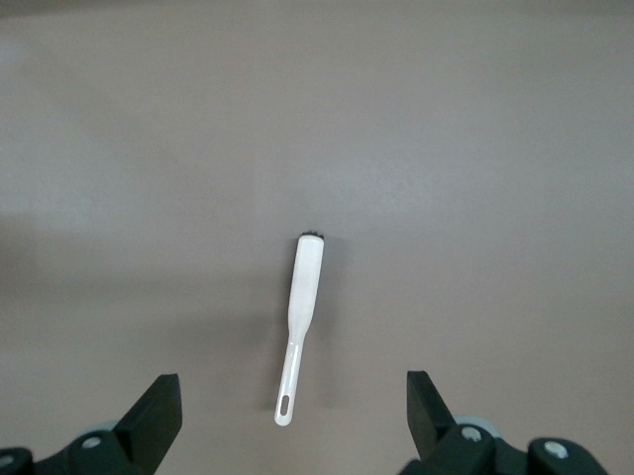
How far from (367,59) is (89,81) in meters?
0.44

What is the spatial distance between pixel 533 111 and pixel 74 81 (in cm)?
73.4

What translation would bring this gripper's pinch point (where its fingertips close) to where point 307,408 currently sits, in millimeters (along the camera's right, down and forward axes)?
(-9, 224, 475)

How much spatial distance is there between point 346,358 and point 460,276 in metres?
0.23

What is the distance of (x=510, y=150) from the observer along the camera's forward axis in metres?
0.61

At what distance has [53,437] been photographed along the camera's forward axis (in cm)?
63.7

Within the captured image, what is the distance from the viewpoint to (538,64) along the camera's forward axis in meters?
0.60

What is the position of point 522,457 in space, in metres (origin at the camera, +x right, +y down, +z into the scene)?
(0.056, 0.061, 0.105)

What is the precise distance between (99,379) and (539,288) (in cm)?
74.5

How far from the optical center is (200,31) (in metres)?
0.60

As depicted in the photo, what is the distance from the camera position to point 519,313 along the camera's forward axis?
62.5 centimetres

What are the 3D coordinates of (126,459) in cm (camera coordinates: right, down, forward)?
(-4.5, 5.2, 8.9)

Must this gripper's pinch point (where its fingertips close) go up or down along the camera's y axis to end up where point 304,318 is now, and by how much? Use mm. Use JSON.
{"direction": "down", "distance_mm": 62}

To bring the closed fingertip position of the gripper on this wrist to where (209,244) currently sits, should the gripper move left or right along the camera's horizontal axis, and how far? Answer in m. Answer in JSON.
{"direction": "left", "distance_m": 0.169}

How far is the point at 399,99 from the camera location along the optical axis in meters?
0.60

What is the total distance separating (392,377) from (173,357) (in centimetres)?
36.5

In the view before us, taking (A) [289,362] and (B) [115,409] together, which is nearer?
(A) [289,362]

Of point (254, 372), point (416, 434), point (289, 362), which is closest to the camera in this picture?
point (416, 434)

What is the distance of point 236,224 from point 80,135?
0.29 metres

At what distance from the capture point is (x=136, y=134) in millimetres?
612

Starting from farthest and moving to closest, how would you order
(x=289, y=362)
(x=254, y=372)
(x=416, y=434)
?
(x=254, y=372) > (x=289, y=362) > (x=416, y=434)

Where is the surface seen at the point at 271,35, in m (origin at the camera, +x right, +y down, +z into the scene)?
(-0.075, -0.321, 0.599)

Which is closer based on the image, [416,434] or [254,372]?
[416,434]

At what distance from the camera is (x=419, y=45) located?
23.60 inches

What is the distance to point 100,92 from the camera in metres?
0.61

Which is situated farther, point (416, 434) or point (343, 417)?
point (343, 417)

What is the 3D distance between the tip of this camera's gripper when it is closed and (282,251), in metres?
0.47
